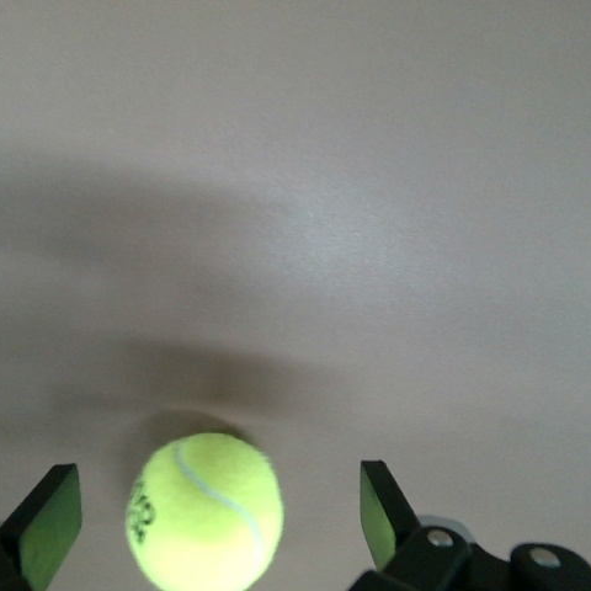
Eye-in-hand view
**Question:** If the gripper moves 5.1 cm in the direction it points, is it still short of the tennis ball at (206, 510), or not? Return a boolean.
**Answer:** False

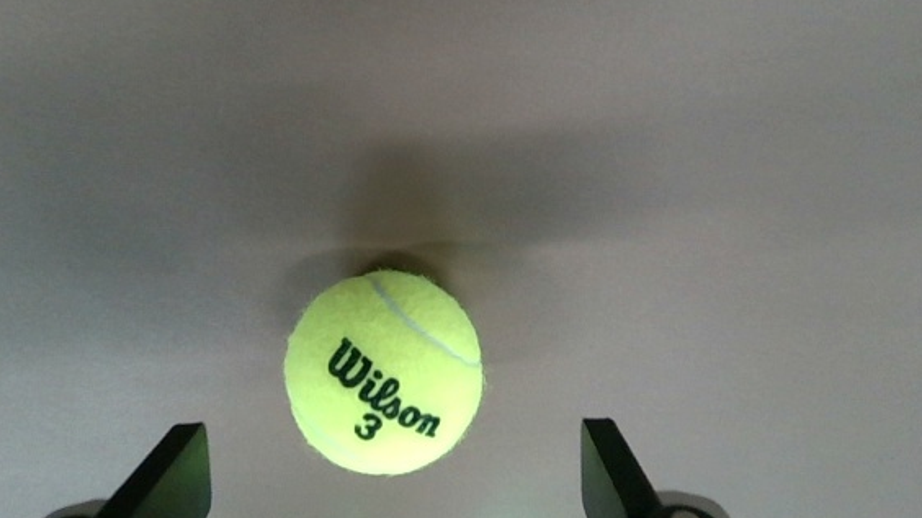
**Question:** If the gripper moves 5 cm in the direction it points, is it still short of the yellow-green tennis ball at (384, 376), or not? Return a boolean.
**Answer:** False

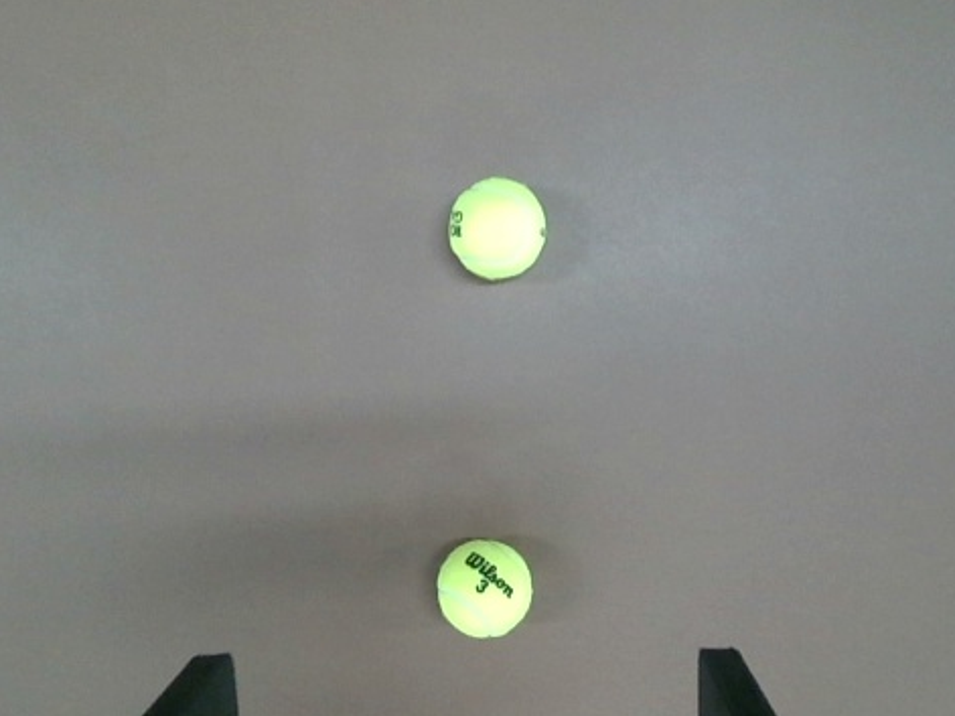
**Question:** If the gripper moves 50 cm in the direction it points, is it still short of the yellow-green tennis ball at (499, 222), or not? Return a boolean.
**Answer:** False

